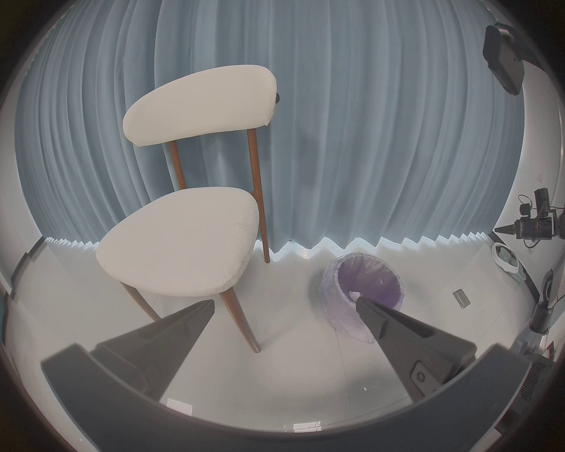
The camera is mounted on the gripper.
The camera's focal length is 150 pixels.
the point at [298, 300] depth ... 653 millimeters
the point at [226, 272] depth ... 249 millimeters
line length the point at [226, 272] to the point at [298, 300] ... 510 millimeters
